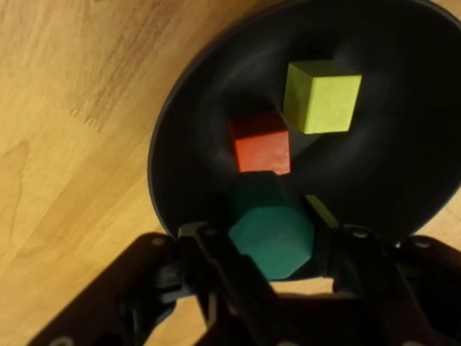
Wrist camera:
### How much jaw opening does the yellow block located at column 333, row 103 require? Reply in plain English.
4.1 cm

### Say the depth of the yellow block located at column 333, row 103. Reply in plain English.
Looks like 19.8 cm.

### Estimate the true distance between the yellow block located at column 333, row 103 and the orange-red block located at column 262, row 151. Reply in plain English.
4.8 cm or so.

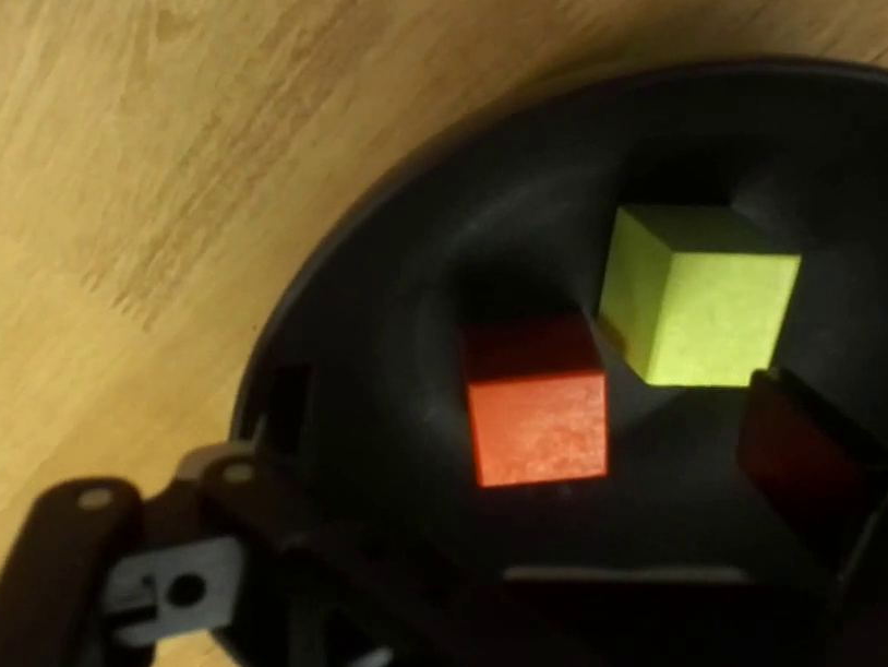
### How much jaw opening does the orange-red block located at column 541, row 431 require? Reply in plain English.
3.2 cm

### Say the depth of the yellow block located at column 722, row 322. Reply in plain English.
Looks like 17.7 cm.

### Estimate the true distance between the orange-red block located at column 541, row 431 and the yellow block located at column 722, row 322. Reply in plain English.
4.7 cm or so.

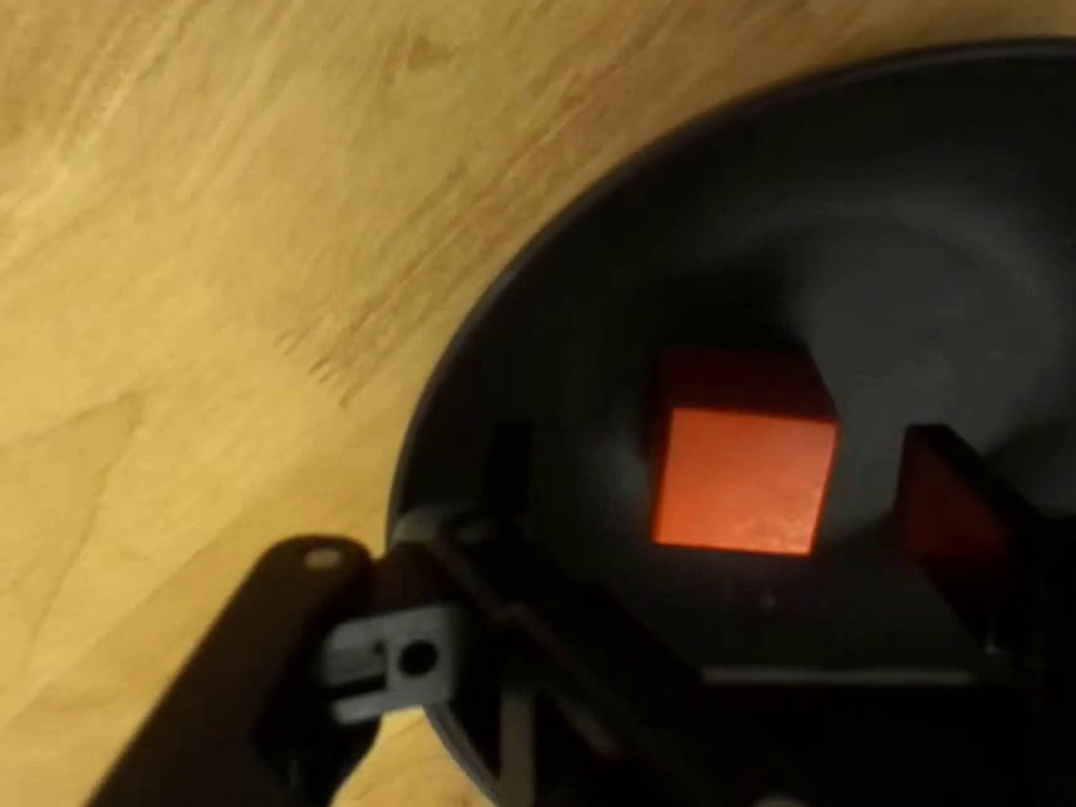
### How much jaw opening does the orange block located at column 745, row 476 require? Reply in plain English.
3.3 cm

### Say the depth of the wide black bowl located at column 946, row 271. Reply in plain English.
Looks like 18.4 cm.

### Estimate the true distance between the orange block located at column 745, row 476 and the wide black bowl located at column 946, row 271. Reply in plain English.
5.9 cm or so.

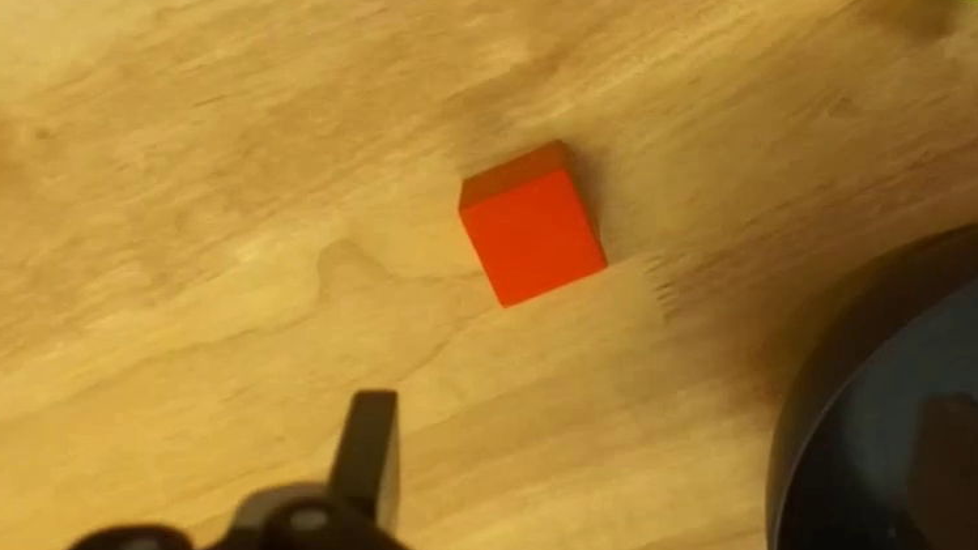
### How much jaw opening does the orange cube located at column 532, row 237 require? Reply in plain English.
3.3 cm

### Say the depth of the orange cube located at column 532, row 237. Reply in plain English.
Looks like 26.5 cm.

